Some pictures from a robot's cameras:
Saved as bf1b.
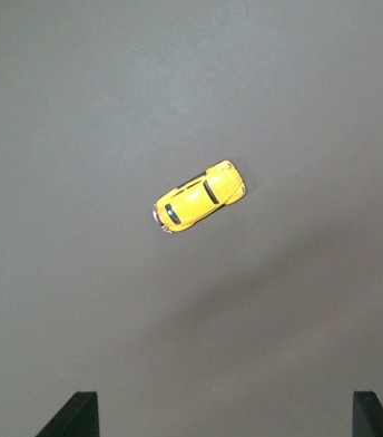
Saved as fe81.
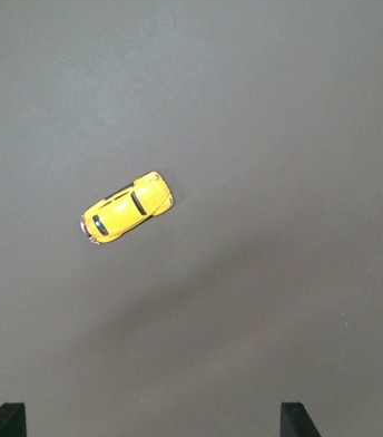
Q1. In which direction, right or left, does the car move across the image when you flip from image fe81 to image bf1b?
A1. right

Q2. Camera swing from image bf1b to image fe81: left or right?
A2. right

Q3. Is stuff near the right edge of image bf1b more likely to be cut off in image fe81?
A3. no

